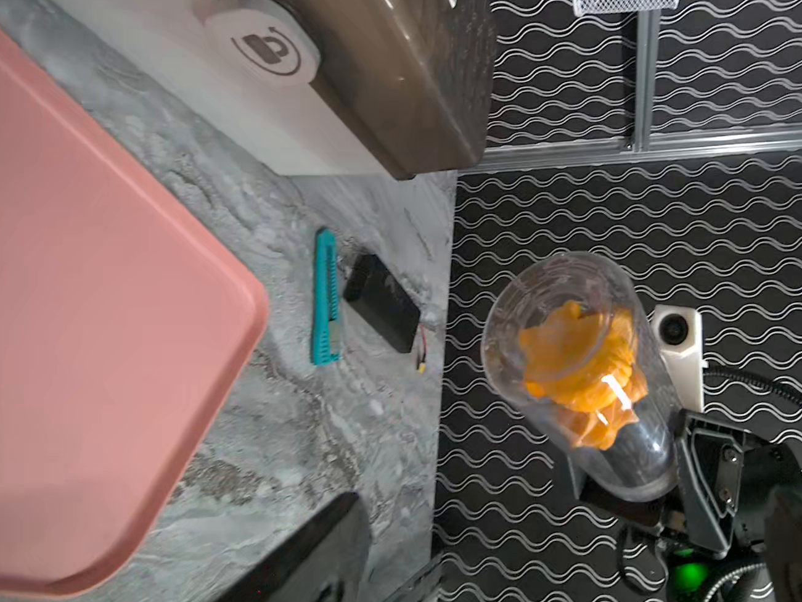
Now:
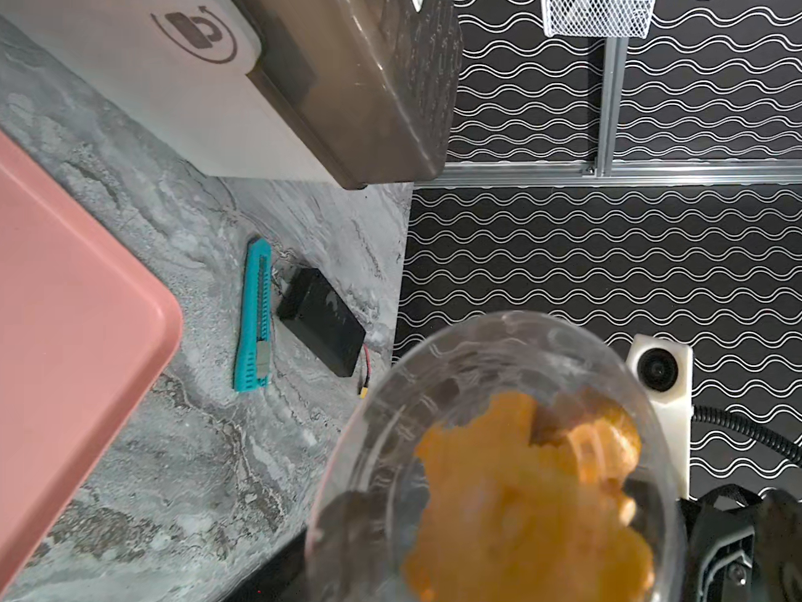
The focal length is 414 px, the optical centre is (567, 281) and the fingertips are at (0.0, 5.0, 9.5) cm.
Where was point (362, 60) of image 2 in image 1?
[405, 59]
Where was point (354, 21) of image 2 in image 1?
[398, 24]
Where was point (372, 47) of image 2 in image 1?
[414, 46]
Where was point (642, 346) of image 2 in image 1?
[663, 312]
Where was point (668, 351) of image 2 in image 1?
[681, 314]
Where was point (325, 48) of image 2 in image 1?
[372, 51]
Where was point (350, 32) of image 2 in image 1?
[394, 35]
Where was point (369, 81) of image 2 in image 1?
[412, 77]
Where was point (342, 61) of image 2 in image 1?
[388, 61]
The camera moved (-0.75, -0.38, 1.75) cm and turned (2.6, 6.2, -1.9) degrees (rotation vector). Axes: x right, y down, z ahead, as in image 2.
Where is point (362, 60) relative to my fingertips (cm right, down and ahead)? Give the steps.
In image 1: (405, 59)
Lens distortion: small
With the camera's turn undone = (405, 59) rotated by (-2.6, -6.2, 1.9) degrees = (363, 67)
Disparity in y = 67 - 60 = 7 px, too small to triangulate
Depth ≈ 24.8 cm
Right of the camera ≈ -12.3 cm
Down from the camera ≈ -12.4 cm
Offset = (right, down, depth) - fingertips = (-12.3, -12.4, 24.8) - (0.0, 5.0, 9.5) = (-12.3, -17.4, 15.3) cm
Between the fingers? no
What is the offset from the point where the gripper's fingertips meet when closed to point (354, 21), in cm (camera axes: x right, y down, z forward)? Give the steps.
In image 1: (398, 24)
Lens distortion: small, but non-square pixels can throw off triangulation
Depth ≈ 22.9 cm
Right of the camera ≈ -11.7 cm
Down from the camera ≈ -13.4 cm
Offset = (right, down, depth) - fingertips = (-11.7, -13.4, 22.9) - (0.0, 5.0, 9.5) = (-11.7, -18.4, 13.4) cm
Between the fingers? no
